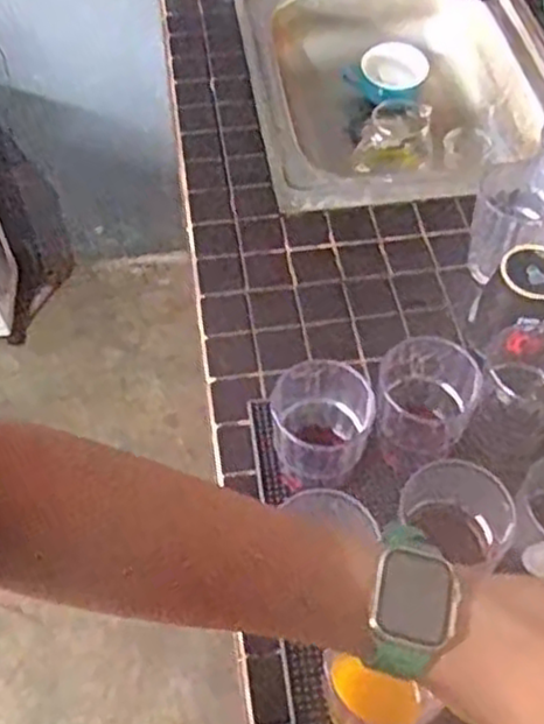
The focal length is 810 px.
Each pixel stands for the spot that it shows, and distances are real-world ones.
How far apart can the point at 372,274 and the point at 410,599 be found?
519mm

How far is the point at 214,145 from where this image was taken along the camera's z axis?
3.182ft

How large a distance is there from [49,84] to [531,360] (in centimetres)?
127.7

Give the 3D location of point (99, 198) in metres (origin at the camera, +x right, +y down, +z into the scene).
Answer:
(-0.417, -0.396, 1.928)

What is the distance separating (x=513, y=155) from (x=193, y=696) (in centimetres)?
105.5

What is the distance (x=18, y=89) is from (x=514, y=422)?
1318mm

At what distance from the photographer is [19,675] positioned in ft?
4.793

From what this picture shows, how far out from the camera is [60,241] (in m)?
1.975

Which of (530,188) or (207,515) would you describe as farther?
(530,188)

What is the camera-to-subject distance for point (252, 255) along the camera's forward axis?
87.9 cm

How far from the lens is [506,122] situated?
1.108 m

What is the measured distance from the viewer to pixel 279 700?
2.045 ft

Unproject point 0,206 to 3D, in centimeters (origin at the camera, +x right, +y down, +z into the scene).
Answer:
(-63.4, -36.2, 185.6)

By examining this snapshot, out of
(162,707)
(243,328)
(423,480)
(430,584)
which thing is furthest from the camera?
(162,707)

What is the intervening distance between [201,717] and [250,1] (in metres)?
1.198

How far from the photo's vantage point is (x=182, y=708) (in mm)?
1458

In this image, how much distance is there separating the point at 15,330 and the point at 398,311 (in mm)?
1277

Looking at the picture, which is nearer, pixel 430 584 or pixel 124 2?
pixel 430 584

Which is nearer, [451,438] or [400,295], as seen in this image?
[451,438]

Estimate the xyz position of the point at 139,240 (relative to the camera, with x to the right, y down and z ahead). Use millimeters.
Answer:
(-338, -310, 2042)

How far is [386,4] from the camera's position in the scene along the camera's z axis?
1.209m

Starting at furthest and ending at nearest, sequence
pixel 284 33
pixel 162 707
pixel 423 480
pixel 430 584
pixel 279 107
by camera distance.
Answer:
1. pixel 162 707
2. pixel 284 33
3. pixel 279 107
4. pixel 423 480
5. pixel 430 584

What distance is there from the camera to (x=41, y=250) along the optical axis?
1972mm
